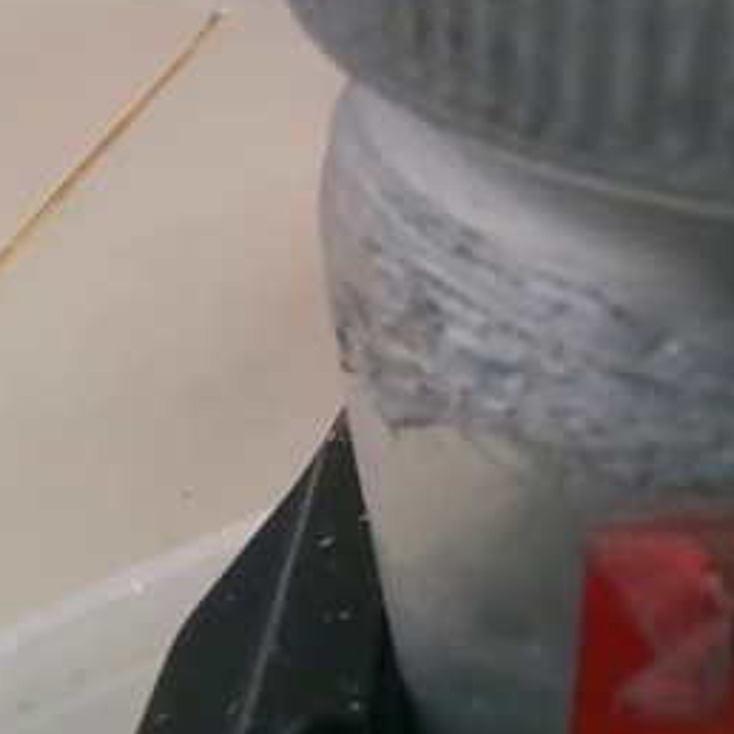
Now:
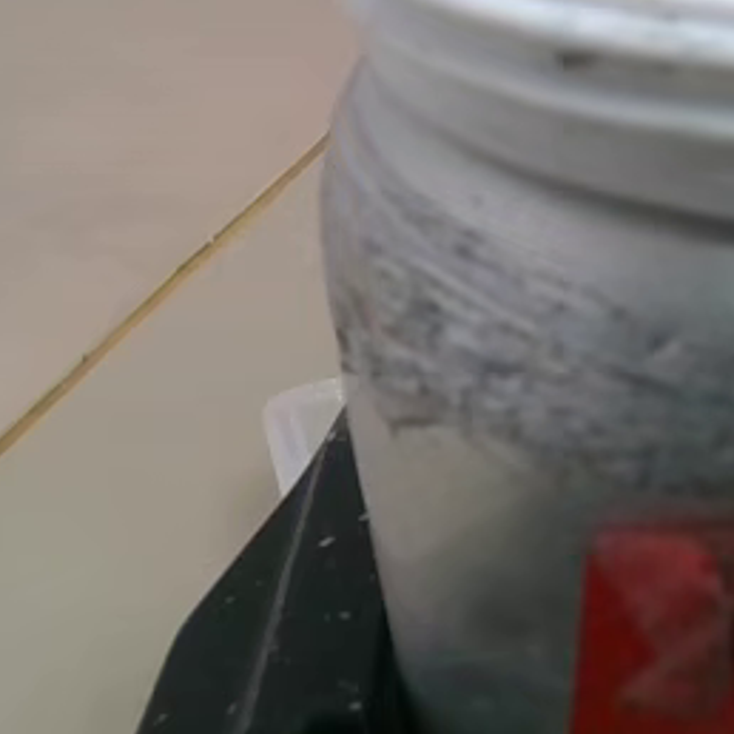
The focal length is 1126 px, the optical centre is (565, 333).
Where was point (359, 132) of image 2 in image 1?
on the gripper
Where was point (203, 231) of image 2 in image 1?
out of view
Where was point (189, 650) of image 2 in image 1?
on the gripper
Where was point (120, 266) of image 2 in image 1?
out of view
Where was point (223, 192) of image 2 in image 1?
out of view
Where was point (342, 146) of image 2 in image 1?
on the gripper
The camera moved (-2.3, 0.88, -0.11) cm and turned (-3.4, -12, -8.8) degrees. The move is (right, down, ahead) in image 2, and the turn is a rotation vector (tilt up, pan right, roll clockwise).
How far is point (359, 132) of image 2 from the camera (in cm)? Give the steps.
Same point in image 1: it moves with the camera, so can't triangulate
Depth ≈ 5.8 cm
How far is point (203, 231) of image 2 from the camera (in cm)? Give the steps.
Same point in image 1: out of view, so can't triangulate
Depth ≈ 35.9 cm
